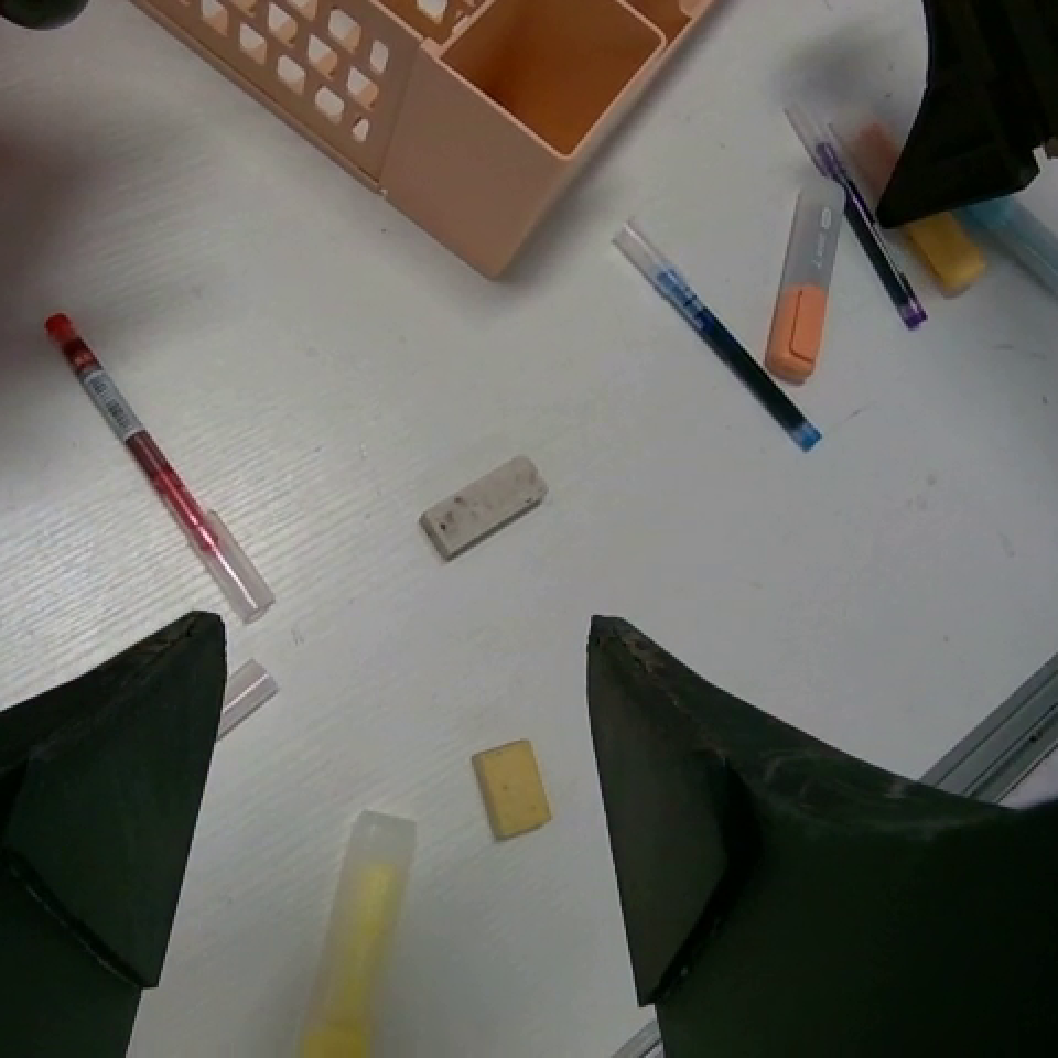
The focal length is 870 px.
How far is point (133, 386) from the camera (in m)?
0.347
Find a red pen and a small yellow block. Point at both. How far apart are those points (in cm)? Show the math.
Red pen: pixel (201, 527), depth ≈ 33.5 cm
Small yellow block: pixel (510, 783), depth ≈ 33.6 cm
Difference in the image plane ≈ 15.5 cm
Depth difference = 33.6 - 33.5 = 0.1 cm
Total distance = sqrt(difference in the image plane^2 + depth difference^2) = sqrt(15.5^2 + 0.1^2) = 15.5 cm
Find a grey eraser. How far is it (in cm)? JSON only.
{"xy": [510, 490], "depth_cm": 36.9}
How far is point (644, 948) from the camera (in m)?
0.108
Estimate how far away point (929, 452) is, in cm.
44.3
